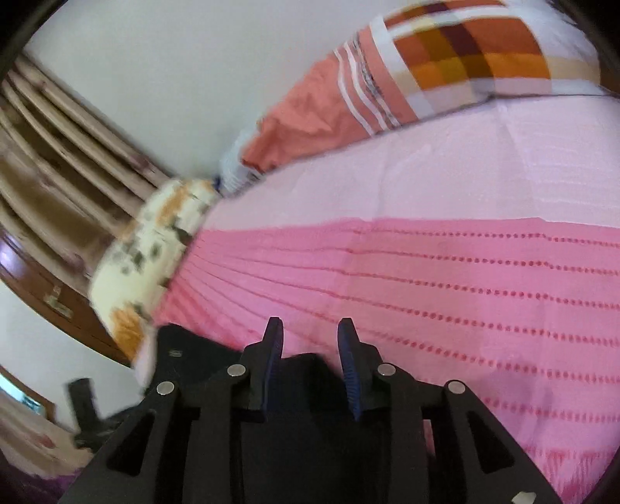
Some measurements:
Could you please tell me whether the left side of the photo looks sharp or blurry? The left side of the photo looks rather blurry.
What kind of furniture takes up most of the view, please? A bed
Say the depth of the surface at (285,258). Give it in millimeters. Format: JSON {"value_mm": 276}
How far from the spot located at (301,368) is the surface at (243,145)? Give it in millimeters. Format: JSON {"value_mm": 523}
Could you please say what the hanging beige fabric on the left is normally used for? Covering a window
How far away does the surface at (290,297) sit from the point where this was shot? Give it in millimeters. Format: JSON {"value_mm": 232}
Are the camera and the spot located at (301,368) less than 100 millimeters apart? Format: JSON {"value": false}
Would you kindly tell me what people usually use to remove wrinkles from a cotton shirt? A clothes iron
